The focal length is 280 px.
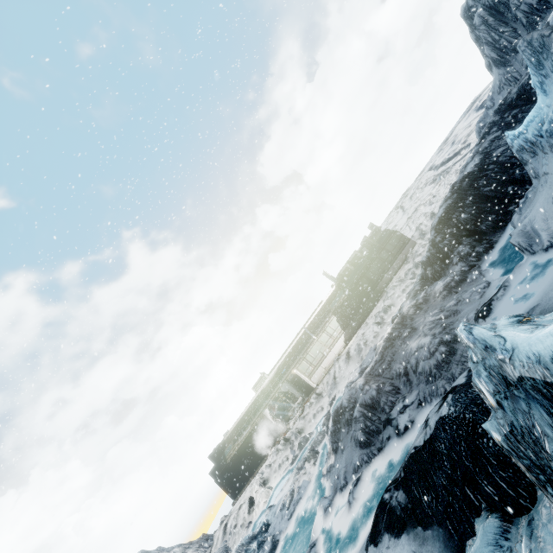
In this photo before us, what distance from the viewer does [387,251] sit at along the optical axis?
29156 millimetres

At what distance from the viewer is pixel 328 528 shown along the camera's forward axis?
35.1 ft

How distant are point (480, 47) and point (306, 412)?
40.7 m

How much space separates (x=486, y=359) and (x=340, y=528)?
36.0ft

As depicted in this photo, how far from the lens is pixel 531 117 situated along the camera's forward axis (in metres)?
10.2

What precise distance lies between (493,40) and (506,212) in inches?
836

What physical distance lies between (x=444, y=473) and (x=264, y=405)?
85.0 ft

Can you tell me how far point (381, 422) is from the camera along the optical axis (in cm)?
1120

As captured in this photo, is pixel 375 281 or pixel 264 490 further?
pixel 375 281

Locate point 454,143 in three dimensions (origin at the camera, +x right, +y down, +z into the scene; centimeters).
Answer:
(2960, -2211, 4609)

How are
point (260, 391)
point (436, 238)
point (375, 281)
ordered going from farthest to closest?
point (260, 391)
point (375, 281)
point (436, 238)

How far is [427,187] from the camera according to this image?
43.3 metres

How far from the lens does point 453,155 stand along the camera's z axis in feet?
135

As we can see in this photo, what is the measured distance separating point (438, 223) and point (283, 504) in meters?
19.3

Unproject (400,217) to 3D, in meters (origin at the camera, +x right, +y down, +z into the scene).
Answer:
(21.10, -10.07, 47.06)

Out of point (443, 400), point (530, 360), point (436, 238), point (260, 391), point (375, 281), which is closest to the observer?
point (530, 360)

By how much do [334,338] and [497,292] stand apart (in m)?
19.4

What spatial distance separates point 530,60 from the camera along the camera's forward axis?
9.27 meters

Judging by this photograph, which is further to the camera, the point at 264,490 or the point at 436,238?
the point at 264,490

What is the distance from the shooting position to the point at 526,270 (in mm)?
9883

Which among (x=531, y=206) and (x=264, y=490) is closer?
(x=531, y=206)

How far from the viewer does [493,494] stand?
4871 mm

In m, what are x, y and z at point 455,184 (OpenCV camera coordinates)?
(11.83, -6.07, 18.25)
